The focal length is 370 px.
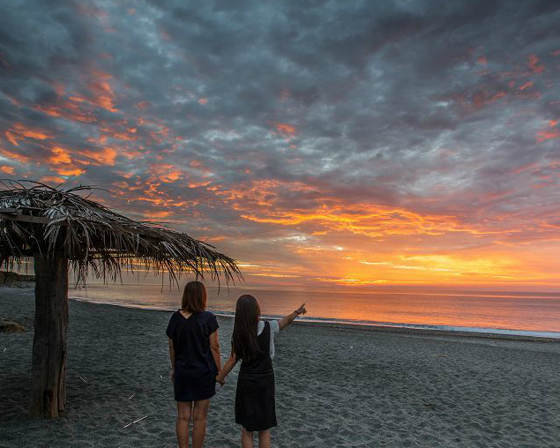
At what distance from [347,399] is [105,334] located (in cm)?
1104

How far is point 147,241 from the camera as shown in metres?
5.79

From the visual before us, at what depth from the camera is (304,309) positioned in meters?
4.23

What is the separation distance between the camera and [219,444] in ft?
17.4

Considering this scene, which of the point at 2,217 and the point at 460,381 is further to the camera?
the point at 460,381

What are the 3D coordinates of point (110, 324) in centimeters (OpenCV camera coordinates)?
(-811, 485, 1767)

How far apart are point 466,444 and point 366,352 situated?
831cm

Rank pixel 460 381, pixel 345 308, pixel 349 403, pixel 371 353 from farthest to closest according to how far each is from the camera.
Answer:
pixel 345 308 > pixel 371 353 > pixel 460 381 > pixel 349 403

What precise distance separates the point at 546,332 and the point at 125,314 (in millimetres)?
32557

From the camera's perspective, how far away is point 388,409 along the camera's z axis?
7.47 meters

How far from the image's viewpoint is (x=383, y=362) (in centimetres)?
1239

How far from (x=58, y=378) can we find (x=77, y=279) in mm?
2089

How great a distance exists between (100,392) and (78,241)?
3.95 m

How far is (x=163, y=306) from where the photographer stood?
45404 millimetres

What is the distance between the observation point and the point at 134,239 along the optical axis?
5533 mm

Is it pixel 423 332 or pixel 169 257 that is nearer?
pixel 169 257

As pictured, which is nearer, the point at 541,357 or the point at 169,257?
the point at 169,257

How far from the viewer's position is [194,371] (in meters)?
4.06

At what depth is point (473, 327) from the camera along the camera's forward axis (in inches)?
1264

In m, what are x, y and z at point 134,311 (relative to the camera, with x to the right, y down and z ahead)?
(-10.33, 6.25, 26.21)

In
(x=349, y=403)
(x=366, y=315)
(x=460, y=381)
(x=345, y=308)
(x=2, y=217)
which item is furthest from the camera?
(x=345, y=308)

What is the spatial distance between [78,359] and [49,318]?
5457mm

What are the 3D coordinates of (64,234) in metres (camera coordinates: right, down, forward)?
(-3.14, 0.15, 5.38)
